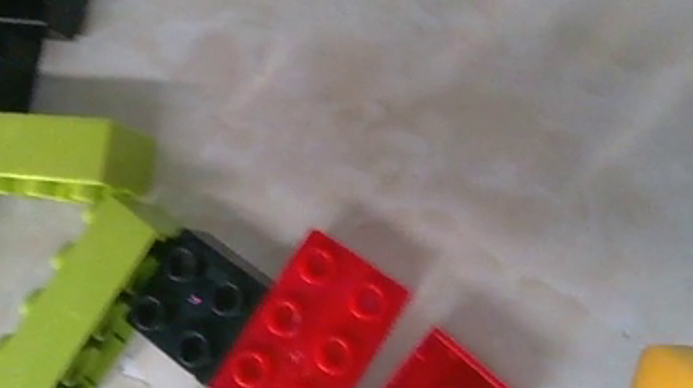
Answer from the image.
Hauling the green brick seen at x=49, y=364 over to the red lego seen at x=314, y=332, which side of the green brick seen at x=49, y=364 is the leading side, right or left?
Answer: right
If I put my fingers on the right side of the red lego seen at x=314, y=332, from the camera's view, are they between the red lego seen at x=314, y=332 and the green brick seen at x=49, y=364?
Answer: no
